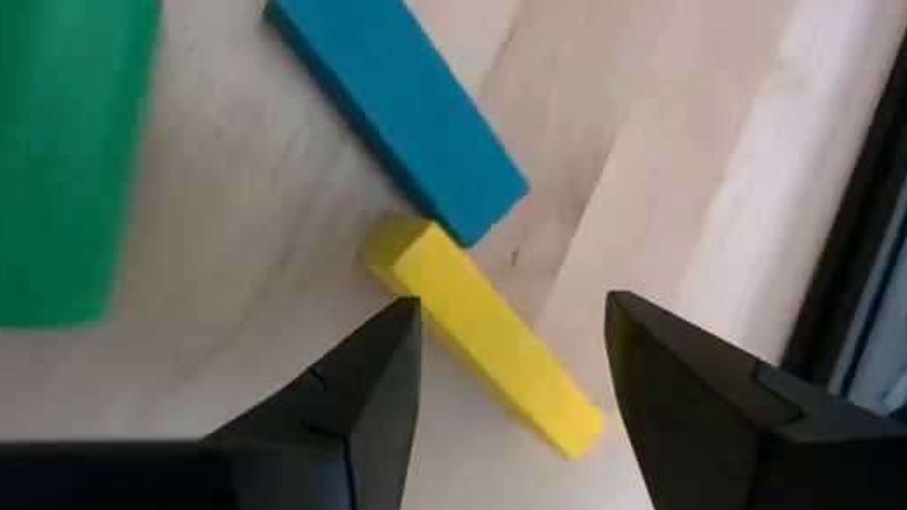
Operator: Would swinging the camera left bring the green cylinder at (55, 25) closer to the middle of the image?
Robot: Yes.
Operator: Picture this frame reflected across its vertical center line. On which side of the green cylinder at (55, 25), left or right, does the yellow bar land?
Robot: Left.
